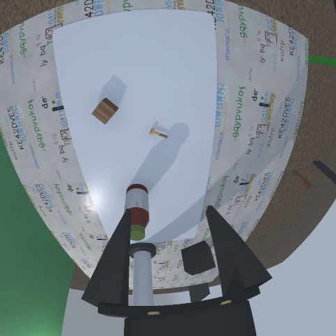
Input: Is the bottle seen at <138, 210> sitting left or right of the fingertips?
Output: left
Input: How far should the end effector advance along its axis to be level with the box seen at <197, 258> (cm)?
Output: 11.3 centimetres
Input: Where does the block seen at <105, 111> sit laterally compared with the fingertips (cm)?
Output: left 7.8 centimetres
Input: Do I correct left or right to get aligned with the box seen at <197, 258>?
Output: right
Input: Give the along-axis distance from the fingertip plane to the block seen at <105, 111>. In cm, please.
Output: 14.6 centimetres
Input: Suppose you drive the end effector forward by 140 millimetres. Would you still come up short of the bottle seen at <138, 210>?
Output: nope
